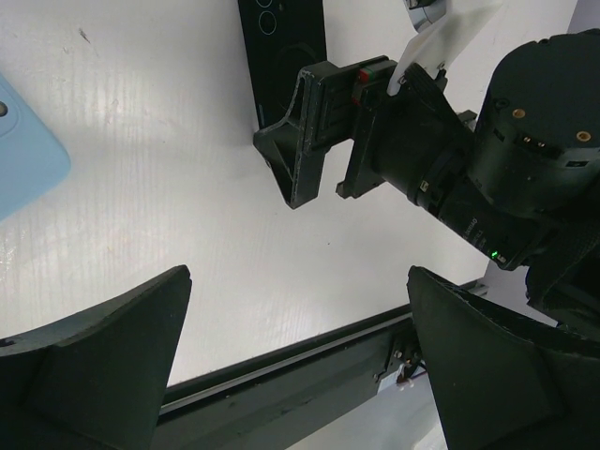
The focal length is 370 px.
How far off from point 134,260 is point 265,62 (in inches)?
6.93

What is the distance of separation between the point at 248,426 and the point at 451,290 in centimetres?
38.2

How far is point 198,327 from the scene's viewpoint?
1.070 ft

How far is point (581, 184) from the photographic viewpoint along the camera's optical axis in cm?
14.9

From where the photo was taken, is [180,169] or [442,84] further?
[180,169]

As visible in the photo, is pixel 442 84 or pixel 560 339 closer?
pixel 560 339

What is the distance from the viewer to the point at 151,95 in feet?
0.780

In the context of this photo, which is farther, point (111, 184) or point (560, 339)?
point (111, 184)

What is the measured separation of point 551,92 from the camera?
137mm

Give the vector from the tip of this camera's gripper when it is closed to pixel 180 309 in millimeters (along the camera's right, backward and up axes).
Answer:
(-44, 12, -12)

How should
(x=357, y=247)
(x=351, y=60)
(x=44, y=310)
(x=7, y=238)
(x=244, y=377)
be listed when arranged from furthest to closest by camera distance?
(x=357, y=247) → (x=244, y=377) → (x=351, y=60) → (x=44, y=310) → (x=7, y=238)

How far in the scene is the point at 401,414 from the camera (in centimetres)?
74.0

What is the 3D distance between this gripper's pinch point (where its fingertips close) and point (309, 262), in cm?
25.0

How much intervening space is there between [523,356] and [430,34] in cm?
17.6

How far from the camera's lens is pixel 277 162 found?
281 mm

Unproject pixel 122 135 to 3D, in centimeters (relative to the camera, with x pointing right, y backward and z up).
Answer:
(-11.6, -23.4, 6.1)

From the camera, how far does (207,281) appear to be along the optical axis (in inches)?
12.45

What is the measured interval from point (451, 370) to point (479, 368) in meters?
0.018

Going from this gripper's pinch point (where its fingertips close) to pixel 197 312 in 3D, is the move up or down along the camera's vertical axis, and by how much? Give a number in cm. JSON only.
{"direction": "down", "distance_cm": 5.4}

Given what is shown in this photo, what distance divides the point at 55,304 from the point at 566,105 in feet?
0.975

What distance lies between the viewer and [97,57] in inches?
8.35

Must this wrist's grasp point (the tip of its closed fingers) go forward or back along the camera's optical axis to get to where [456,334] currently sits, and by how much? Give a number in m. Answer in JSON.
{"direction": "back", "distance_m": 0.048}

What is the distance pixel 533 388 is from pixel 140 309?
3.80 inches

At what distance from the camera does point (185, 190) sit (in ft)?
0.905

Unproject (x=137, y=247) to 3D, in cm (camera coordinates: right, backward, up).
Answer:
(-11.9, -26.5, -1.2)

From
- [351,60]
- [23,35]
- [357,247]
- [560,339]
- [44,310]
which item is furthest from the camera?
[357,247]

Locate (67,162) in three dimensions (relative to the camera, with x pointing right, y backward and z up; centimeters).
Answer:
(-13.8, -21.4, 4.0)
